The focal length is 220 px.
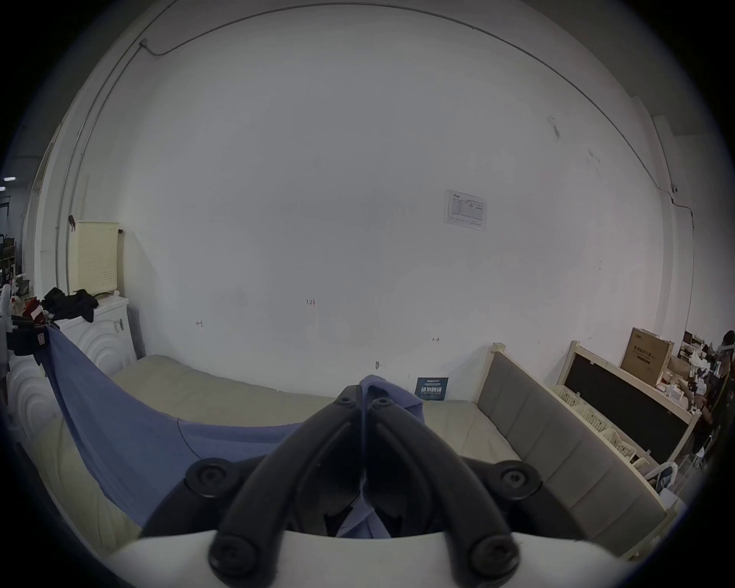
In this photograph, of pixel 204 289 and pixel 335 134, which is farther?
pixel 204 289

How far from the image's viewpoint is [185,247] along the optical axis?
875 mm

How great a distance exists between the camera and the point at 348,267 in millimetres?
939

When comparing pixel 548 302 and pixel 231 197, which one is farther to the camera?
pixel 548 302

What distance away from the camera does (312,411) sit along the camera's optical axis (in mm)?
859

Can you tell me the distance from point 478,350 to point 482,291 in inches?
12.67

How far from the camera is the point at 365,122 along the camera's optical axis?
0.817 m

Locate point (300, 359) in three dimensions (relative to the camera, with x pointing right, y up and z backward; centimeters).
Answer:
(-32.6, -31.7, -99.8)

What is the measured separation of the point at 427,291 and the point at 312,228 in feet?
1.917

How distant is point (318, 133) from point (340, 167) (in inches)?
8.77

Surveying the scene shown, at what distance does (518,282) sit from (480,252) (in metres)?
0.296

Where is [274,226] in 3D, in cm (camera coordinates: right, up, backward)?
(-41.8, 30.6, -89.1)

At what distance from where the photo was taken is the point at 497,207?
2.990 ft

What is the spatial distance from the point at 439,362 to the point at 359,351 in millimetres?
415

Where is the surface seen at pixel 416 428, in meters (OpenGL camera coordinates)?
(0.018, -0.049, -0.068)

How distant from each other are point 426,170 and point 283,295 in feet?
2.867

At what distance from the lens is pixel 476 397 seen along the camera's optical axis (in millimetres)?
1026

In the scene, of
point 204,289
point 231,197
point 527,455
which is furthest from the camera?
point 204,289

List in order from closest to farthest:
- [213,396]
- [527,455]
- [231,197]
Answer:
[527,455] < [213,396] < [231,197]

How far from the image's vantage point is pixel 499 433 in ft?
2.363

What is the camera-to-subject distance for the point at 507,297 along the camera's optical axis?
0.995 m

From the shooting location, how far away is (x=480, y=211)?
91.6 centimetres
